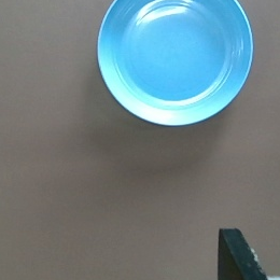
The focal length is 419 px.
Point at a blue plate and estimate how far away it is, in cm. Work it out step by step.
Location: (176, 47)
Opposite edges: (97, 48), (253, 48)
Apparent size = 253 - 97 = 156 px
Real size ≈ 19.8 cm
Depth = focal length · real size / apparent size = 419 · 19.8 / 156 = 53.2 cm
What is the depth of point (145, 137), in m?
0.569
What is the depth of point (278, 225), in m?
0.578
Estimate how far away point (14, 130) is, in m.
0.572
